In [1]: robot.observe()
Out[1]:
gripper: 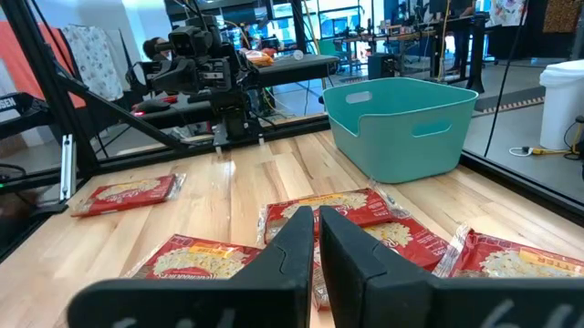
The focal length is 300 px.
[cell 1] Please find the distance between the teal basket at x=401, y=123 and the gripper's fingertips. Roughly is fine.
34 centimeters, roughly.
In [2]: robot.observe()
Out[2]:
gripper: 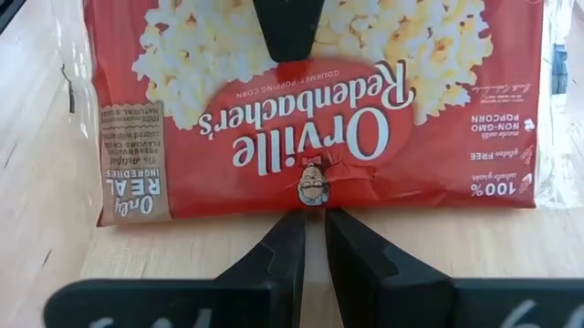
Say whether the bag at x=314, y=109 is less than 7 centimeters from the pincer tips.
Yes.
